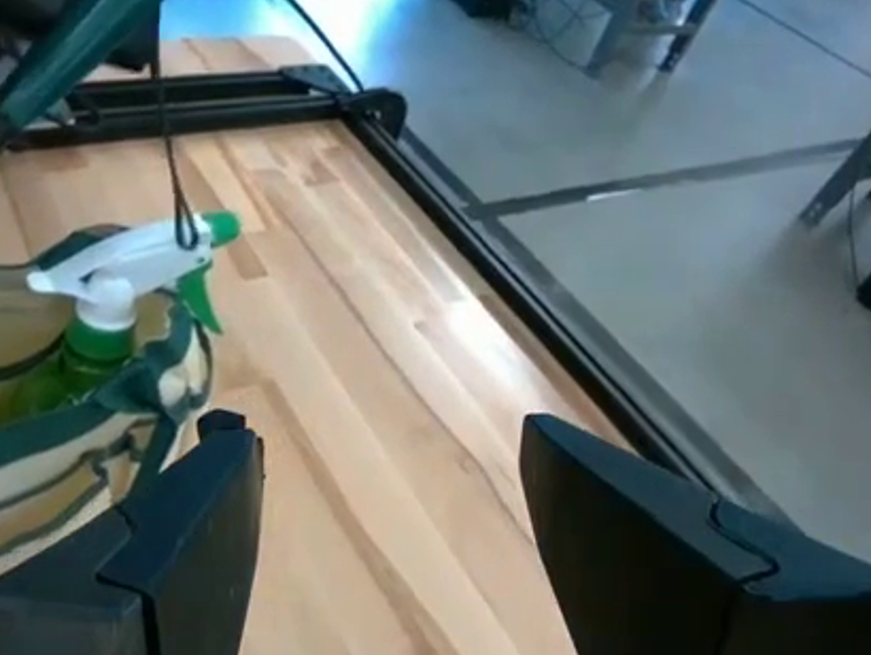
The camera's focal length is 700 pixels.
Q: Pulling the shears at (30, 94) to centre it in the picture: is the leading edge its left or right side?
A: right
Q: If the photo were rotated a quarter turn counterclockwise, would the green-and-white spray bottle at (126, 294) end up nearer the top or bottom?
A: bottom
